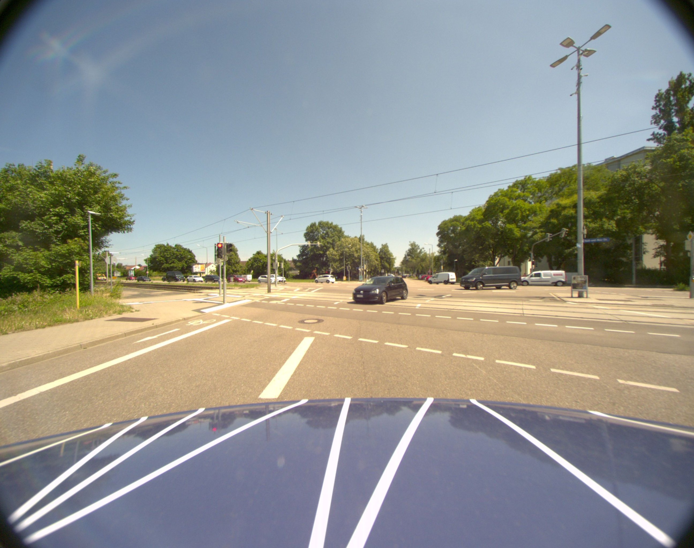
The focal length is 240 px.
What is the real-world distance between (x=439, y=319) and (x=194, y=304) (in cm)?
1259

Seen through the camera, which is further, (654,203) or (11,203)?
(654,203)

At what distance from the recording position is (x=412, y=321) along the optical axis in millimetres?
8420

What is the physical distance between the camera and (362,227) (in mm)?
46238

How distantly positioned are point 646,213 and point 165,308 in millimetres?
46459

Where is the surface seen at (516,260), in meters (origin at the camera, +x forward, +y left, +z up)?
(44.13, -30.36, 2.96)

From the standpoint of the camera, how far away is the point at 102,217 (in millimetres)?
16528

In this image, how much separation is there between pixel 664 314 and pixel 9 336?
21125mm

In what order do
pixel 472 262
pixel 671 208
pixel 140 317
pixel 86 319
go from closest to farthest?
pixel 86 319
pixel 140 317
pixel 671 208
pixel 472 262

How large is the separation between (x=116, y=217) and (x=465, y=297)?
2420 centimetres

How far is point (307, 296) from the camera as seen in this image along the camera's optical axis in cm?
1891

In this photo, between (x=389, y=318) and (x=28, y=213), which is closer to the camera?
(x=389, y=318)

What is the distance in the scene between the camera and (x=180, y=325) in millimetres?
8399

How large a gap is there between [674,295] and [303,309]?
22.5m

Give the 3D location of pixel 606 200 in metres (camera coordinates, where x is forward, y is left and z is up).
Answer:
(27.40, -29.00, 8.59)

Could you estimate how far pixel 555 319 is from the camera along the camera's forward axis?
28.4 ft

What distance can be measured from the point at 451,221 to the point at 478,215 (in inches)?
1555

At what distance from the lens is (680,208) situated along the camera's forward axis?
2328 cm

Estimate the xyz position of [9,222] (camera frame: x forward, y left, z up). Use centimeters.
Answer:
(1452, 2017, 323)

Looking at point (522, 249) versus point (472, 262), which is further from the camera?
point (472, 262)

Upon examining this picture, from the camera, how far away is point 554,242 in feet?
99.1

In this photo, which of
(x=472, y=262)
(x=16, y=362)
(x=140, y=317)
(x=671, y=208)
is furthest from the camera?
(x=472, y=262)

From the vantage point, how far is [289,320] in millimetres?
8948
